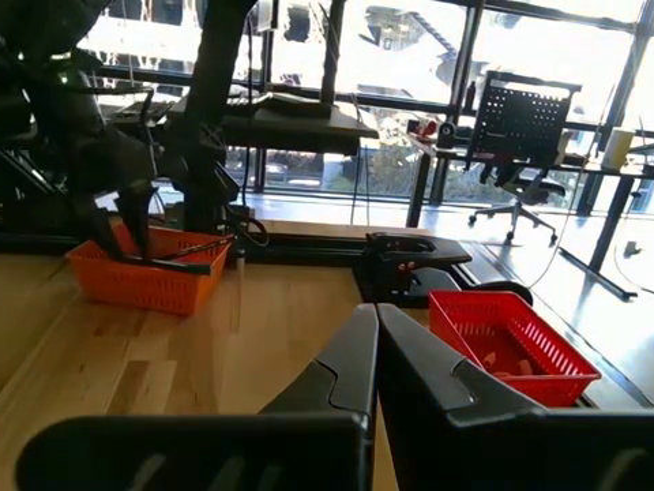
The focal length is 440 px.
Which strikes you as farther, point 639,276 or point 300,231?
point 639,276

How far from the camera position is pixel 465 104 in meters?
3.529

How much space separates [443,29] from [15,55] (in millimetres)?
3490

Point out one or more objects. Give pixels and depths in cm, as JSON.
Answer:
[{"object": "red bin", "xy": [514, 347], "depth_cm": 49.0}, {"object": "orange bin", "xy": [150, 270], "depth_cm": 46.9}]

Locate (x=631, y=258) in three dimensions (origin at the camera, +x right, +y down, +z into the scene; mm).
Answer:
(2374, 101, 3366)

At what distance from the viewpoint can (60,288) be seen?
517 mm

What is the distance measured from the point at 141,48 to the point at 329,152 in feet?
8.672

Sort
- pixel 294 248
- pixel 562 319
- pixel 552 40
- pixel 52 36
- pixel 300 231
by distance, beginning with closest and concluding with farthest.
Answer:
pixel 52 36, pixel 294 248, pixel 300 231, pixel 562 319, pixel 552 40

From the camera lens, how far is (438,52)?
3385mm

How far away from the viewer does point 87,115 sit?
0.425m

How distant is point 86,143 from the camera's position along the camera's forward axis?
1.399ft

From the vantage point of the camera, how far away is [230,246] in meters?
0.619

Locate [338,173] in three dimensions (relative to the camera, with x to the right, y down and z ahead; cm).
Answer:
(9.5, -57.2, 354.7)

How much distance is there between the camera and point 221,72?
0.557 m

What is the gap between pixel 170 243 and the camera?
0.566 metres

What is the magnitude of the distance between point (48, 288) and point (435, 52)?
345.4 cm

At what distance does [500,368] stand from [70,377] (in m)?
0.411

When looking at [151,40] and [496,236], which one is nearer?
[151,40]
